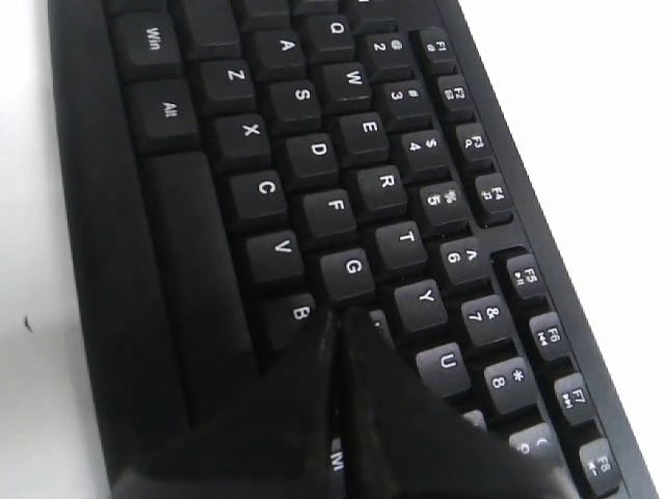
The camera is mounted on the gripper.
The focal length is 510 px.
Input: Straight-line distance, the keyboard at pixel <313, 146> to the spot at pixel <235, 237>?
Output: roughly 38 millimeters
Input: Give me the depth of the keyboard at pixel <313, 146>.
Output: roughly 158 millimeters
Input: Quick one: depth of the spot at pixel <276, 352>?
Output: roughly 136 millimeters
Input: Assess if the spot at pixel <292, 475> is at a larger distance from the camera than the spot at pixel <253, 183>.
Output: no
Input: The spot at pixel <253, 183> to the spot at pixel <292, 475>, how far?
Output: roughly 106 millimeters
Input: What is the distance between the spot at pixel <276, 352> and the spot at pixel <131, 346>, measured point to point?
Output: roughly 37 millimeters
